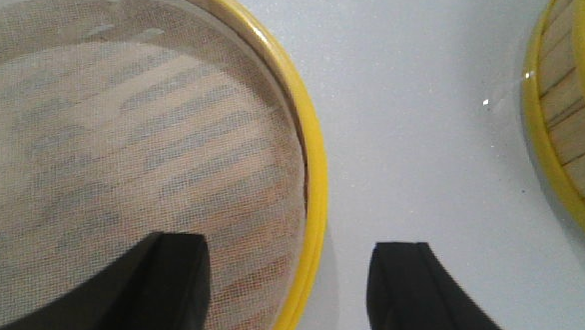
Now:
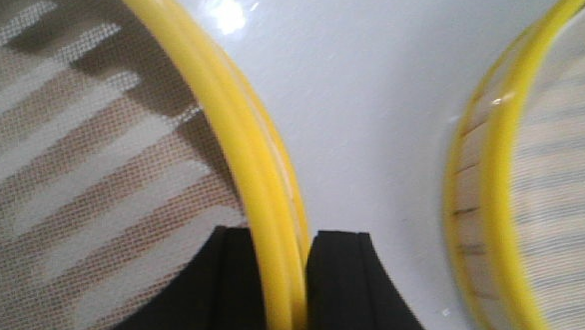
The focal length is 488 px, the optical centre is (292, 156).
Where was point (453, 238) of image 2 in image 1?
[537, 124]
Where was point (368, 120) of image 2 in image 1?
[454, 28]
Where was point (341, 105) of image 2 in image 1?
[429, 15]
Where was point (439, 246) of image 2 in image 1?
[520, 140]
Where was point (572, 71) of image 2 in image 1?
out of view
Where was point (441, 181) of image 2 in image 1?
[522, 83]
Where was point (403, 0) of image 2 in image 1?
out of view
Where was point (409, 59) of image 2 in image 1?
out of view
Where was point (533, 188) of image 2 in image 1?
out of view
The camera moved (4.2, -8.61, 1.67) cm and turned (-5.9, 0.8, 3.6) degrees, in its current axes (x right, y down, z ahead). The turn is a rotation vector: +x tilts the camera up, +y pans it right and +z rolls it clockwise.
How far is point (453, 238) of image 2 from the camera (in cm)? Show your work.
Match in image 1: (537, 124)
Lens distortion: small
Without the rotation = (537, 124) rotated by (5.9, -0.8, -3.6) degrees = (528, 58)
Shift in y = 58 - 238 = -180 px
Pixels from centre = 58 - 156 = -98 px
Depth = (focal length * move down - pixels from centre * move ahead) / shift = (488 * (-8.61) - (-98) * 1.67) / (-180) = (-4201.68 - (-163.66)) / (-180) = -4038.02 / (-180) = 22.4 cm
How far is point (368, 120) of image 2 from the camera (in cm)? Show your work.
Match in image 1: (454, 28)
Lens distortion: small
Without the rotation = (454, 28) rotated by (5.9, -0.8, -3.6) degrees = (442, -37)
Shift in y = -37 - 120 = -157 px
Pixels from centre = -37 - 156 = -193 px
Depth = (focal length * move down - pixels from centre * move ahead) / shift = (488 * (-8.61) - (-193) * 1.67) / (-157) = (-4201.68 - (-322.31)) / (-157) = -3879.37 / (-157) = 24.7 cm
